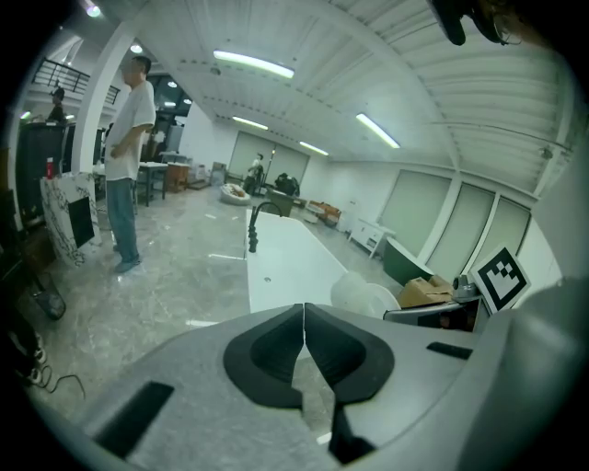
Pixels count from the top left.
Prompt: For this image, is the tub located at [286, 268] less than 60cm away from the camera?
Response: no

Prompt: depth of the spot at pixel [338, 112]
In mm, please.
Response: It's 2457mm away.

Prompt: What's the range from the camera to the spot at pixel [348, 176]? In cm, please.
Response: It's 504.6cm away.

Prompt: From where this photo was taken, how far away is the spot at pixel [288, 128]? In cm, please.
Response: Estimated at 425.9cm.

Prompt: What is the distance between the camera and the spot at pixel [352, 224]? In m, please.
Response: Roughly 4.496m.

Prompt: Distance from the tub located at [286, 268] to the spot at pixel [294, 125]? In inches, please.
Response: Around 194.0in.

